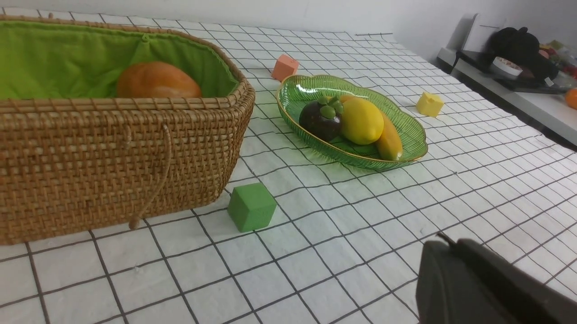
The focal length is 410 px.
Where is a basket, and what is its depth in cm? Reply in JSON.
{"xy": [90, 153], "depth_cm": 32.1}
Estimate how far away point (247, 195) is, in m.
0.42
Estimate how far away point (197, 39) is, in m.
0.47
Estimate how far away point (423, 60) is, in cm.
119.6
